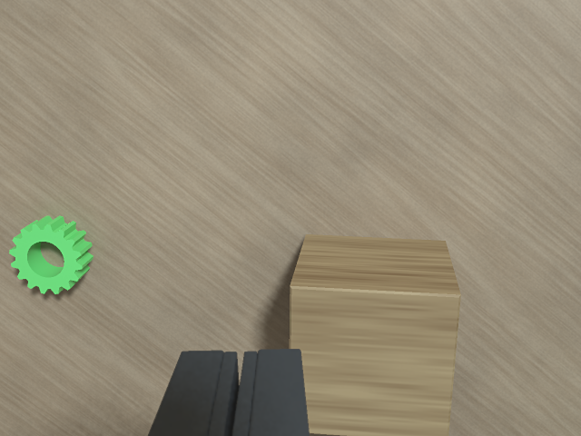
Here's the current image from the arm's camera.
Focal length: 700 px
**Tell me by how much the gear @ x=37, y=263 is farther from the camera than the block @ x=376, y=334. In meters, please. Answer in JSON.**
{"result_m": 0.058}

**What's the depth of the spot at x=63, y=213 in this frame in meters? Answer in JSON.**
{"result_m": 0.272}

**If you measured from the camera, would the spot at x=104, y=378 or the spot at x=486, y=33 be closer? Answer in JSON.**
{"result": "spot at x=486, y=33"}

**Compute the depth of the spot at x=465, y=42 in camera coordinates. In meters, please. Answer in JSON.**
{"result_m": 0.236}

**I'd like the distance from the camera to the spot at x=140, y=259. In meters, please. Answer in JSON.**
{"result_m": 0.274}

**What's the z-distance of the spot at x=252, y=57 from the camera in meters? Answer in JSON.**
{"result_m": 0.246}

